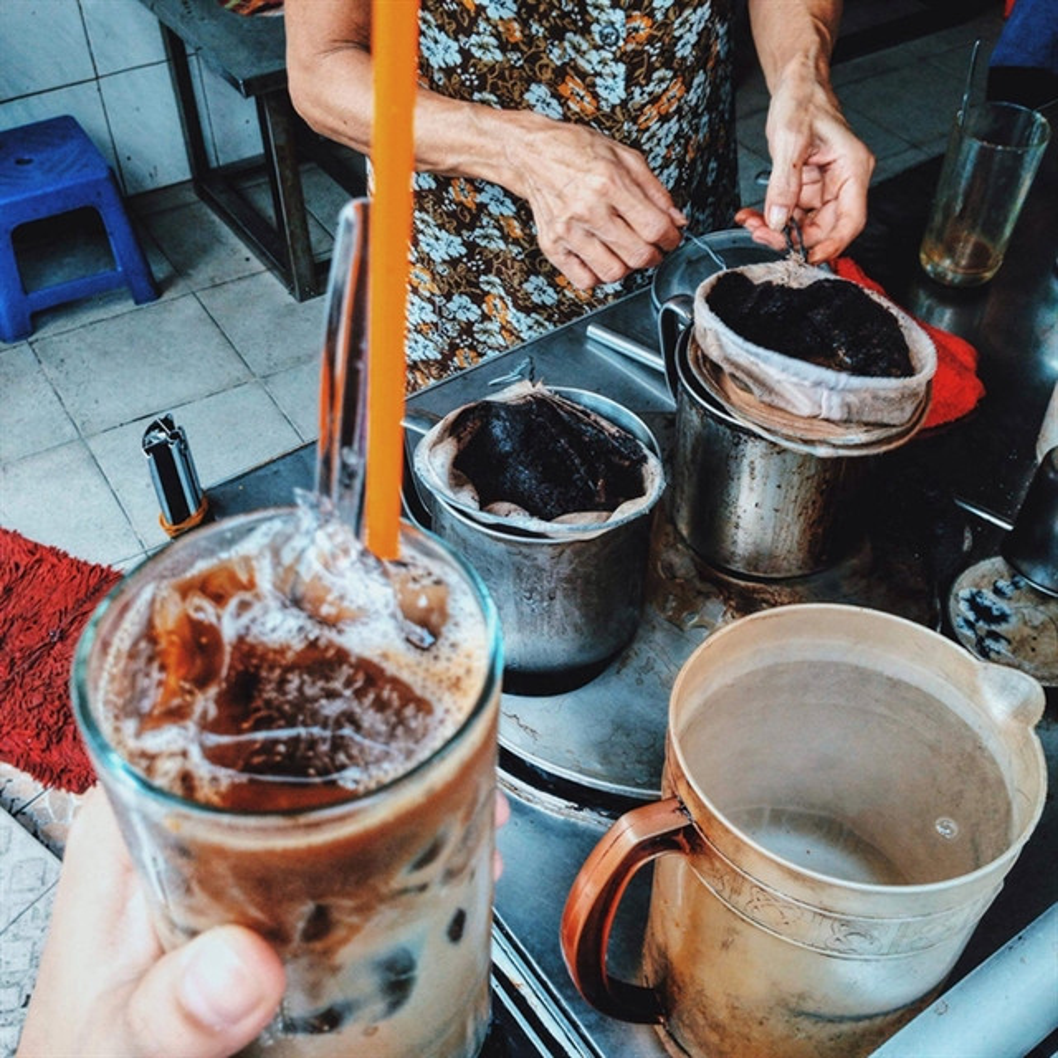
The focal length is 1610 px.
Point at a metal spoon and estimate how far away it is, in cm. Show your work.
Position in the image: (346, 371)
Edge pixels: (343, 519), (352, 199)
Size in pixels = √((352 - 343)² + (519 - 199)²) = 320 px
True size ≈ 8.1 cm
Distance from the camera = focal length × true size / size in pixels = 1610 × 8.1 / 320 = 40.8 cm
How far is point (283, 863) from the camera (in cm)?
40.0
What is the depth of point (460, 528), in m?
0.57
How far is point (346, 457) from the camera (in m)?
0.42
